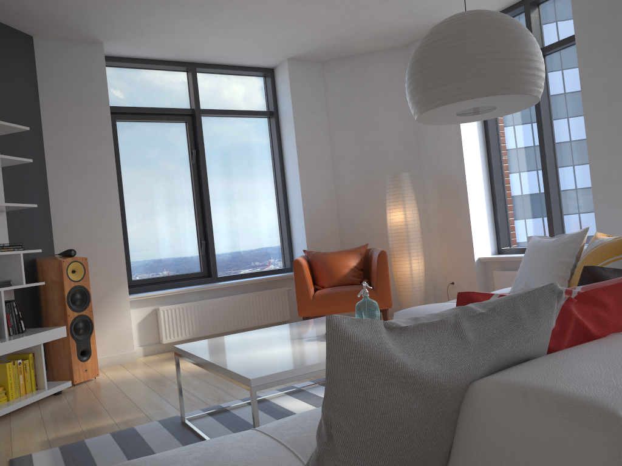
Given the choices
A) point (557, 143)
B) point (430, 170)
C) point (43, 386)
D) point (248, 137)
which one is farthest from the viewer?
point (248, 137)

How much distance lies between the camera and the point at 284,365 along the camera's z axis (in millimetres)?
2279

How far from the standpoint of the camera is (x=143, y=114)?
222 inches

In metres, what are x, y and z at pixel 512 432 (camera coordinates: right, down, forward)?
(0.30, 0.29, 0.79)

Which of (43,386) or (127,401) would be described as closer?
(127,401)

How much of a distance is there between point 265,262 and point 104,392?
2.63 m

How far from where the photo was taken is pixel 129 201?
5.53 meters

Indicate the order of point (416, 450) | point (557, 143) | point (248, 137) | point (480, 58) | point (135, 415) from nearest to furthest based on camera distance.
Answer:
point (416, 450) < point (480, 58) < point (135, 415) < point (557, 143) < point (248, 137)

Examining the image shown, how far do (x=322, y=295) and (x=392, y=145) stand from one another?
6.85ft

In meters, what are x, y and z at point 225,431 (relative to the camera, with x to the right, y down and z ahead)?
(-0.44, 1.04, 2.81)

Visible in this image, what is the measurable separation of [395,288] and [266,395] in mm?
2988

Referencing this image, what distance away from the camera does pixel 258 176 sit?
247 inches

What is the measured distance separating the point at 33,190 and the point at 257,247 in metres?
2.45

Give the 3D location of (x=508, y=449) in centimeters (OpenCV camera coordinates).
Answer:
(29, 32, 80)

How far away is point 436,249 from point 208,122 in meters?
2.89

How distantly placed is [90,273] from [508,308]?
456cm

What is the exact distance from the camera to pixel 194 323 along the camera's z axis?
5360mm

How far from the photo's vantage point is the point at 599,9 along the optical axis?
4.11 meters

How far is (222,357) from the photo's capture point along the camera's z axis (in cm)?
258

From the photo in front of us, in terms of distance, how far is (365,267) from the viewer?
18.4ft

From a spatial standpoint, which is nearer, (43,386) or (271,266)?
(43,386)

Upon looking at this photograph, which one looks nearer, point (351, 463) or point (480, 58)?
point (351, 463)

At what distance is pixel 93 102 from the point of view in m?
4.97
